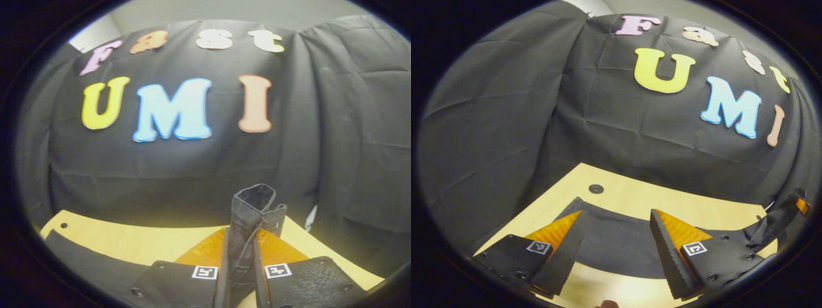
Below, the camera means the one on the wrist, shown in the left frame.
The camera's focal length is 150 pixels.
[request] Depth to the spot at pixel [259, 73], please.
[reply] ~66.6 centimeters
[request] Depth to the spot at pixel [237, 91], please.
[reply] ~67.2 centimeters
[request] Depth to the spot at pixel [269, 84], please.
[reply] ~66.8 centimeters
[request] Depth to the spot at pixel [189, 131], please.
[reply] ~66.9 centimeters
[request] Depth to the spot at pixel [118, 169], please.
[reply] ~66.2 centimeters
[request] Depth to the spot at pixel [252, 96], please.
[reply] ~66.7 centimeters
